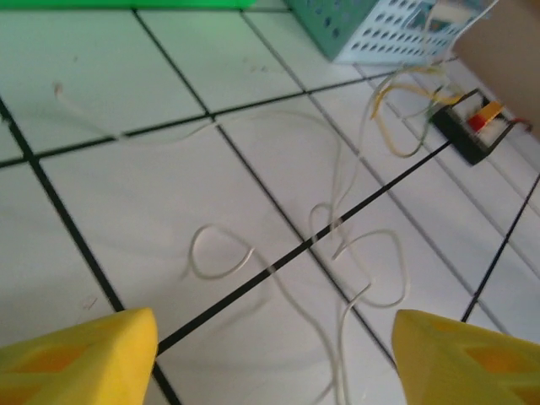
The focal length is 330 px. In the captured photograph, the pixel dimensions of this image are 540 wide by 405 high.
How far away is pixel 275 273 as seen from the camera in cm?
17.3

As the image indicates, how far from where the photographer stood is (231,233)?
174mm

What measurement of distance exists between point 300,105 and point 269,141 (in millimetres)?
57

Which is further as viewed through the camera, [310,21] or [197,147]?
[310,21]

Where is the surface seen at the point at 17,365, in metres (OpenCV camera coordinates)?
(-0.048, 0.031, 0.063)

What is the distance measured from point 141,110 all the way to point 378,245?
16.8cm

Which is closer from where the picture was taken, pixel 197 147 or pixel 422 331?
pixel 422 331

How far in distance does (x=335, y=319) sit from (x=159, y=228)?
0.101m

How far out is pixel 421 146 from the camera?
1.040 feet

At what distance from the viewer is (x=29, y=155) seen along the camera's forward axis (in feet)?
0.480

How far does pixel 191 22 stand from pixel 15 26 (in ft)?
0.374

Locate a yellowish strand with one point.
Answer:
(385, 135)

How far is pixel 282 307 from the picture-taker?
0.165 meters

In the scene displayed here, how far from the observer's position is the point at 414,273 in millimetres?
221

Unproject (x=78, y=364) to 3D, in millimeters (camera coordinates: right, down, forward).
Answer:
(-37, 31, 63)

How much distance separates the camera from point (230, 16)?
0.280m

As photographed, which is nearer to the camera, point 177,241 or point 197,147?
point 177,241

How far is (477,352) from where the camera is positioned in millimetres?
70
